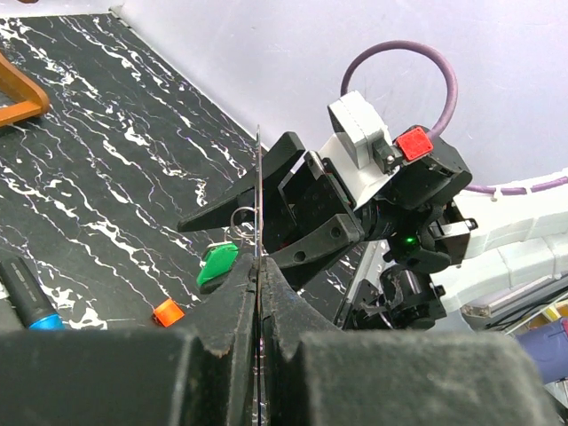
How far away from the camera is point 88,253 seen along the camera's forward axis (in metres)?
0.418

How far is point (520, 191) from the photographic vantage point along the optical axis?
393mm

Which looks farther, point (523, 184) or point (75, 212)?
point (75, 212)

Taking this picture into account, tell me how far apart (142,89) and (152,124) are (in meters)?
0.094

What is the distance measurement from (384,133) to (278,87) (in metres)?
0.553

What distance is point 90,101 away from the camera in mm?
572

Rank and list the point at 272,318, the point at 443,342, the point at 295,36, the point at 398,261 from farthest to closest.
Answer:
the point at 295,36, the point at 398,261, the point at 272,318, the point at 443,342

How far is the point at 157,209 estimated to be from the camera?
20.34 inches

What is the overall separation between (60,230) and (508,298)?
2.546 feet

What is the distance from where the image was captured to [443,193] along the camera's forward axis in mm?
342

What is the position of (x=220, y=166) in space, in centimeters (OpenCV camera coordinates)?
(-10.9, -8.0, 65.5)

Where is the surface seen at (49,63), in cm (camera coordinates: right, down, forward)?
(-36.4, -23.2, 57.3)

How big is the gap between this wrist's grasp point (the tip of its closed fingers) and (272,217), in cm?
18.3

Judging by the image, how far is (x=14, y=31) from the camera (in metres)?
0.574

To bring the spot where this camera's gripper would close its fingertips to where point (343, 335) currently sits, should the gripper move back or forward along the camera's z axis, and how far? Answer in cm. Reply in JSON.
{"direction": "back", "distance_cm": 11.5}

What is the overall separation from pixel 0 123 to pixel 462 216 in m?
0.526

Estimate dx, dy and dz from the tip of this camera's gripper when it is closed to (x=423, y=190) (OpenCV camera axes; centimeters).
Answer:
(12.6, -3.8, 17.6)

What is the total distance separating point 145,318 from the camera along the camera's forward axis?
1.347 feet

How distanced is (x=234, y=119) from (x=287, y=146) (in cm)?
51.0

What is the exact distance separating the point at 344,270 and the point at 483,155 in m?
0.320

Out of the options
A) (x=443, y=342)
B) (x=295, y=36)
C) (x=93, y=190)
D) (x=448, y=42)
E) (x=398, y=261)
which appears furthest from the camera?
(x=295, y=36)

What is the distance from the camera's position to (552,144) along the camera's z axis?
25.70 inches

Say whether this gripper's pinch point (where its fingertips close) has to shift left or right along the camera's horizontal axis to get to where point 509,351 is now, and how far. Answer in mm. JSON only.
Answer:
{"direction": "right", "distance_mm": 30}

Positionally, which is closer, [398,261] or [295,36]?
[398,261]

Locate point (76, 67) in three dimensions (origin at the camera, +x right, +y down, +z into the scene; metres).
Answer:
(-0.338, -0.238, 0.605)

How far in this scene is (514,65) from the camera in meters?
0.623

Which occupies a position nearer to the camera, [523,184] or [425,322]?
[523,184]
